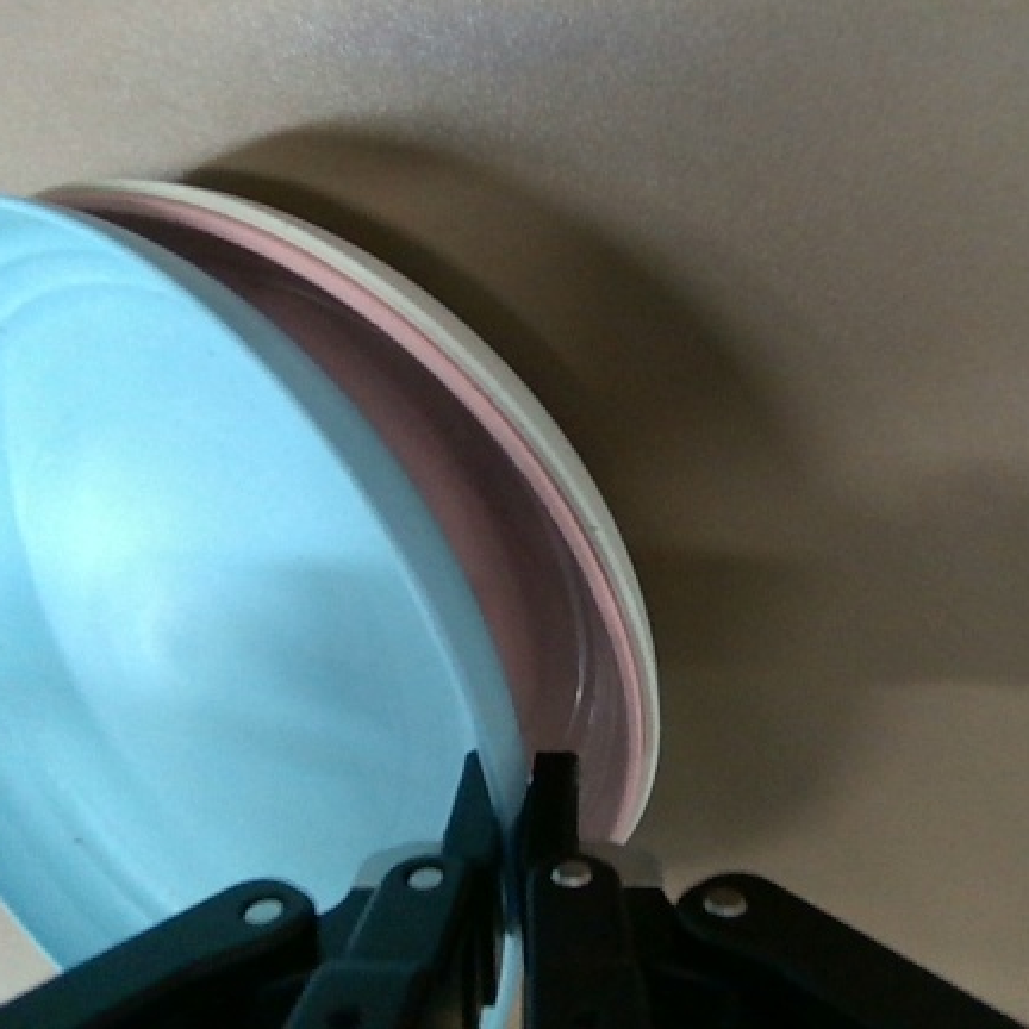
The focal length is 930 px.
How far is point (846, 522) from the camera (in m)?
0.166
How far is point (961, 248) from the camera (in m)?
0.136
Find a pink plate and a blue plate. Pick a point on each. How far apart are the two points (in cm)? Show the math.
Pink plate: at (522, 515), depth ≈ 17.2 cm
Blue plate: at (167, 634), depth ≈ 21.0 cm
Gap across the image ≈ 8.9 cm
Depth gap = 21.0 − 17.2 = 3.8 cm
Straight-line distance = √(gap across the image² + depth gap²) = √(8.9² + 3.8²) = 9.7 cm
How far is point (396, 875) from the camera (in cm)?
11.7
